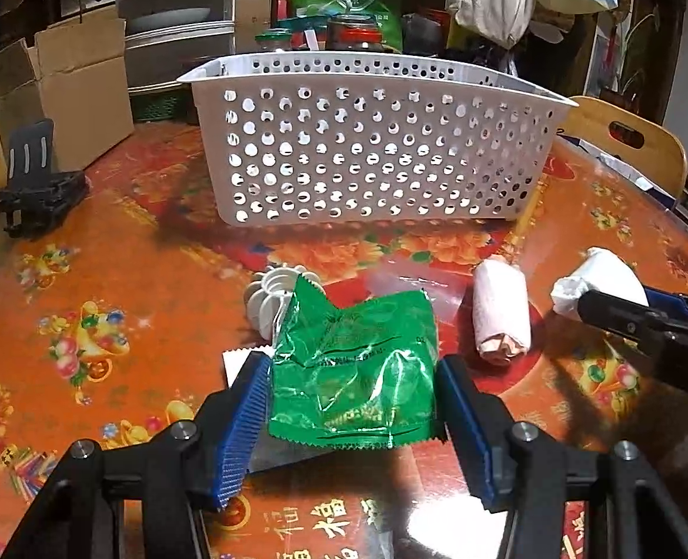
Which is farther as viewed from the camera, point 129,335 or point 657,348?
point 129,335

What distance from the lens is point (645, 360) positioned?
0.598 ft

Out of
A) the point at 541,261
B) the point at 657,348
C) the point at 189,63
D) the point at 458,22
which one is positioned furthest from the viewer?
the point at 458,22

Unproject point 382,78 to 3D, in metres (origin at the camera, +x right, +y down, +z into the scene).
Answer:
(0.023, -0.121, 0.193)

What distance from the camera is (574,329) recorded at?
0.683 feet

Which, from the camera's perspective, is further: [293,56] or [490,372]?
[293,56]

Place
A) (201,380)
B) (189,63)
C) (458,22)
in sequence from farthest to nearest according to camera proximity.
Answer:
1. (458,22)
2. (189,63)
3. (201,380)

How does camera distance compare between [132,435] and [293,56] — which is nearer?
[132,435]

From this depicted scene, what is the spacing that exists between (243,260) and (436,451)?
0.586ft

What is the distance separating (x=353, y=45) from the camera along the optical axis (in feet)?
1.946

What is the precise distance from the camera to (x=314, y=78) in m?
0.190

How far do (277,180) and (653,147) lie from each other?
858 millimetres

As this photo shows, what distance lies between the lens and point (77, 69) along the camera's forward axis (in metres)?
0.311

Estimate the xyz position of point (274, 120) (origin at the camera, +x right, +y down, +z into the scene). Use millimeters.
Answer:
(-43, -98, 207)

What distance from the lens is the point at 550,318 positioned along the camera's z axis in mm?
216

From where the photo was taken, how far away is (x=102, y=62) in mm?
356

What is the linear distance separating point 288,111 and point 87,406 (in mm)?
207

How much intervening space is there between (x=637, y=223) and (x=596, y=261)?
10.29 inches

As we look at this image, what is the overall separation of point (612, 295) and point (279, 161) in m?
0.218

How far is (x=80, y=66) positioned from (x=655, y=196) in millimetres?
1019

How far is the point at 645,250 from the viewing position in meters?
0.292

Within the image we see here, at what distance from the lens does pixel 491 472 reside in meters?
0.068

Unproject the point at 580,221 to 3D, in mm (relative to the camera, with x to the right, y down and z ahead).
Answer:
(256, -61, 328)
